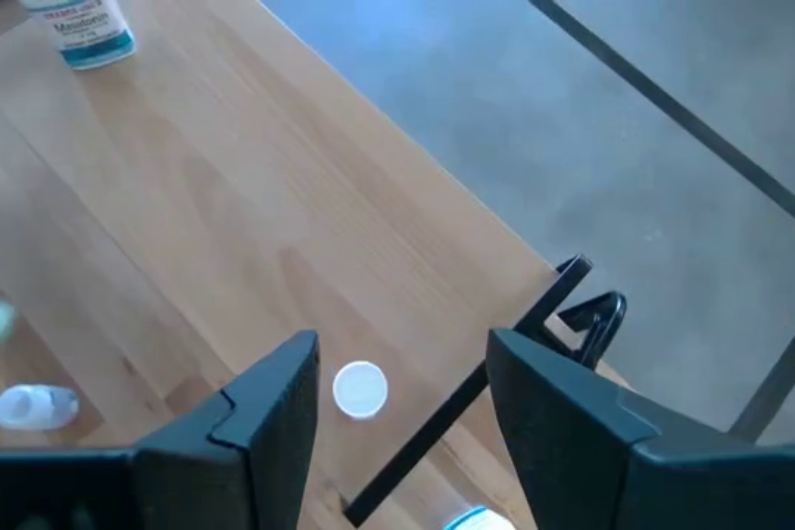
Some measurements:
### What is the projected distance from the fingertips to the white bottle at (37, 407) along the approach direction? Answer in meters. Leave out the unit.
0.198

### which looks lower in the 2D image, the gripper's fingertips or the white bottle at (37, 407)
the white bottle at (37, 407)

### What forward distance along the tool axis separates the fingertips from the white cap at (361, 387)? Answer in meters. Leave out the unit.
0.097

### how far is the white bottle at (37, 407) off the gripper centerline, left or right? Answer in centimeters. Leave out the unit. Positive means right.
-25.7

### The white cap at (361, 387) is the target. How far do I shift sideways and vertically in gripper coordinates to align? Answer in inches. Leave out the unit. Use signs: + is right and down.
-0.5, 3.2

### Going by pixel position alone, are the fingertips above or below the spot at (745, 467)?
above

